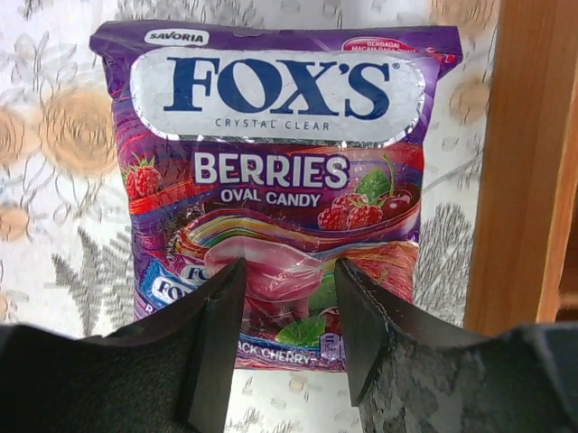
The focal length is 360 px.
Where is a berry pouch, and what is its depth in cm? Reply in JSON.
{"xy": [272, 152], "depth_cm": 11.9}
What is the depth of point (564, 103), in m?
0.11
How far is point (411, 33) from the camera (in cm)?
12.3
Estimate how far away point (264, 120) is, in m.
0.12
